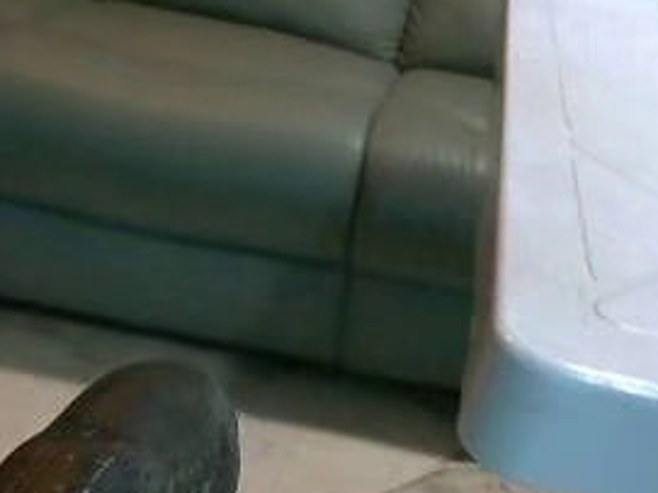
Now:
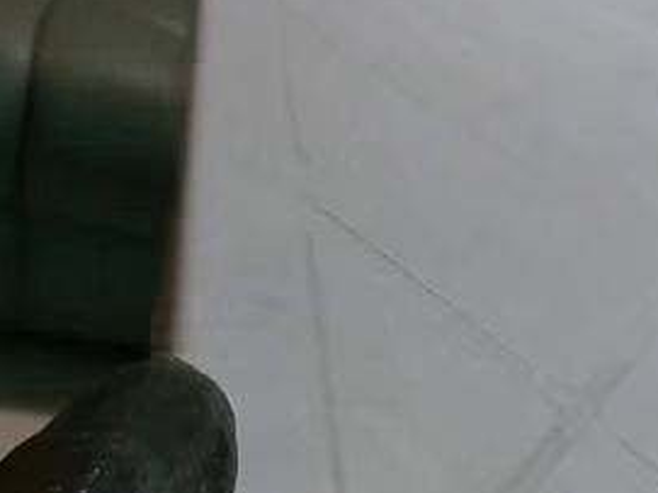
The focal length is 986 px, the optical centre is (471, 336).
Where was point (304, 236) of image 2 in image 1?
[567, 155]
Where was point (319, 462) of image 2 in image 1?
[570, 235]
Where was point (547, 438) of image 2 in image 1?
out of view
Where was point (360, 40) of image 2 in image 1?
[611, 71]
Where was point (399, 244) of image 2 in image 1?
[628, 164]
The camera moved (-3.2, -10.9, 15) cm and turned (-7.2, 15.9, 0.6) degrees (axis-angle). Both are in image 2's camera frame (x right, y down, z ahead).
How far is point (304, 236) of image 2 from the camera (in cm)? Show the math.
Same point in image 1: (567, 155)
Lens distortion: small
With the camera's turn undone = (567, 155) rotated by (7.2, -15.9, -0.6) degrees = (287, 20)
Parallax in y = 20 - 236 = -216 px
Pixels from centre = 20 - 336 = -316 px
Depth = (focal length × move down - pixels from centre × move ahead) / parallax = (986 × (-10.9) - (-316) × 15) / (-216) = (-10747.4 - (-4740)) / (-216) = -6007.4 / (-216) = 27.8 cm
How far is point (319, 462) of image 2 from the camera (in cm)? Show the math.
Same point in image 1: (570, 235)
Lens distortion: small
With the camera's turn undone = (570, 235) rotated by (7.2, -15.9, -0.6) degrees = (291, 105)
Parallax in y = 105 - 462 = -357 px
Pixels from centre = 105 - 336 = -231 px
Depth = (focal length × move down - pixels from centre × move ahead) / parallax = (986 × (-10.9) - (-231) × 15) / (-357) = (-10747.4 - (-3465)) / (-357) = -7282.4 / (-357) = 20.4 cm
